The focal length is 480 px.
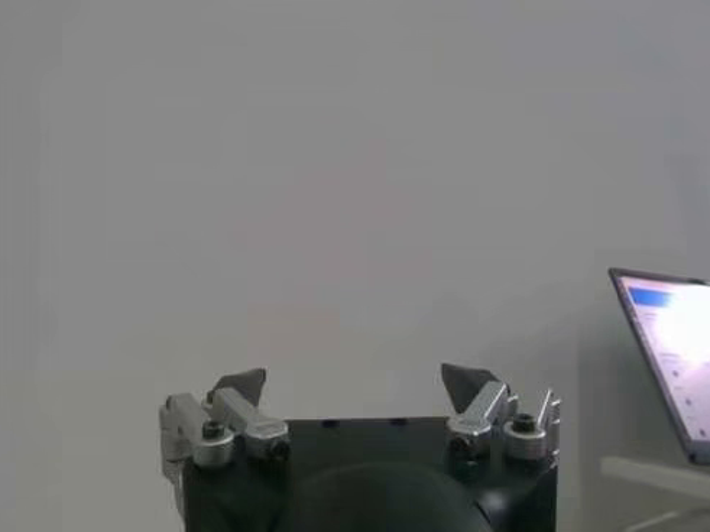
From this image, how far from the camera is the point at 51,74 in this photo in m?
0.514

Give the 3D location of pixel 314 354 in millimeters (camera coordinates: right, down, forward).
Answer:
(-49, 108, 574)

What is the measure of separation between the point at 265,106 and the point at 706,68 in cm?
73.6

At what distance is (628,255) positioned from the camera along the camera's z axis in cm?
73.3

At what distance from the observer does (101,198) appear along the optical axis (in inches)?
20.56

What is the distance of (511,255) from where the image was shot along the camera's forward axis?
0.673 meters

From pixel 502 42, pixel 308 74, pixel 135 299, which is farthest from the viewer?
pixel 502 42

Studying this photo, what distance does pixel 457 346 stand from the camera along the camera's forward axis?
632 mm

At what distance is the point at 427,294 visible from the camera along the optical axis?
628 millimetres

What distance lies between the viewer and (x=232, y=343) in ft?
1.799

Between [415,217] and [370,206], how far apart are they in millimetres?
64

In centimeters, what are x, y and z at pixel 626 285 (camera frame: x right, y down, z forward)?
(36.3, 2.6, 64.2)

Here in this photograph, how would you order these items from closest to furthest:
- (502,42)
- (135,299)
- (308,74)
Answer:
(135,299) → (308,74) → (502,42)

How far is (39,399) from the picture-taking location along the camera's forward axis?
48.8 cm

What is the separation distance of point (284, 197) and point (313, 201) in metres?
0.036

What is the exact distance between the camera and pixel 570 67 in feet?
2.381

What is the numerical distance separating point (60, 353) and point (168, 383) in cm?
11.7

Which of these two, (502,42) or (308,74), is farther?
(502,42)

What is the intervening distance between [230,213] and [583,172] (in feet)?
1.699

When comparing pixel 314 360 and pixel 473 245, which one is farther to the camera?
pixel 473 245

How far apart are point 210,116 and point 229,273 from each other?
189 millimetres

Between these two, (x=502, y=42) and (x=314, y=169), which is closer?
(x=314, y=169)

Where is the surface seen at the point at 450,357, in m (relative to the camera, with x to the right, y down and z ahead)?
(0.125, 0.121, 0.627)
